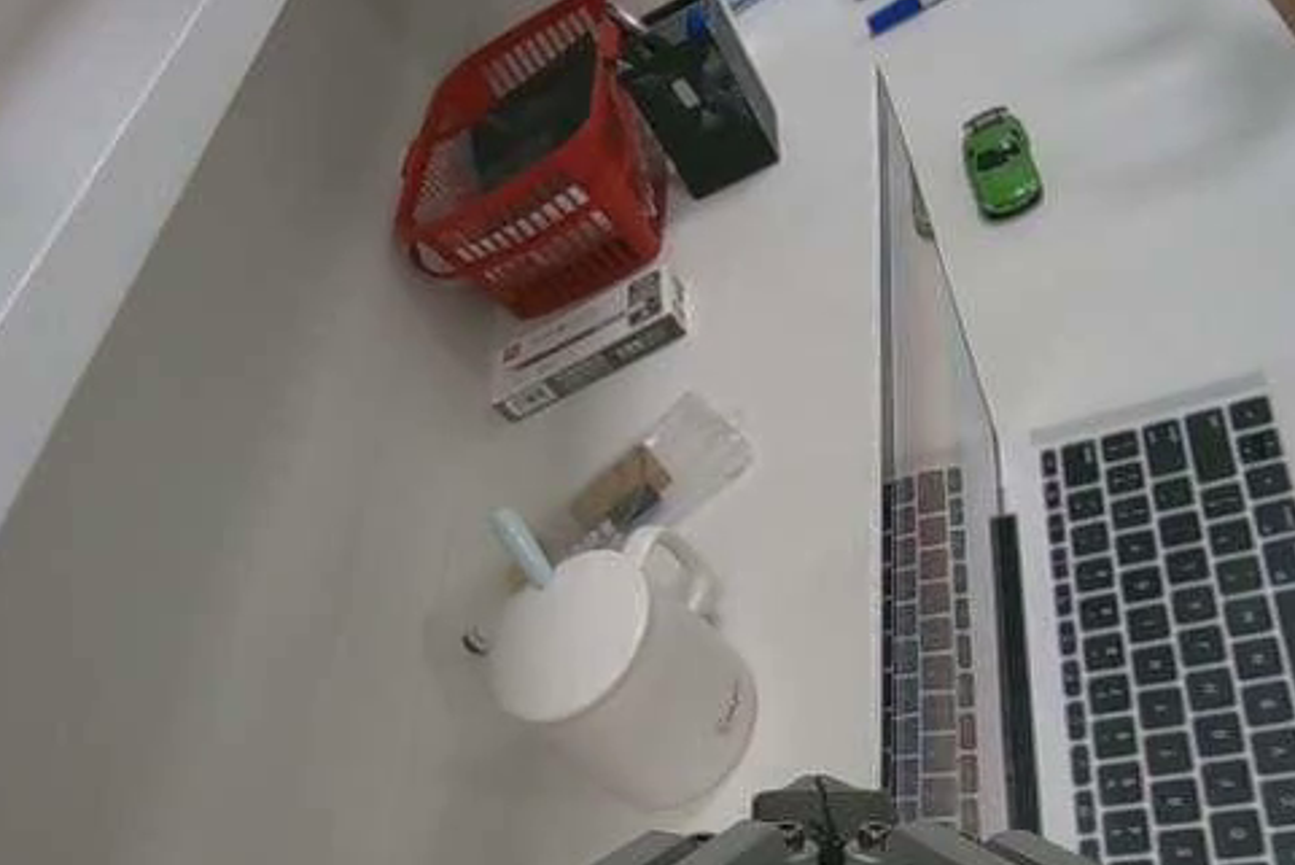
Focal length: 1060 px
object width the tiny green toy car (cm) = 3.8
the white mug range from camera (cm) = 42.5
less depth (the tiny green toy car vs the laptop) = laptop
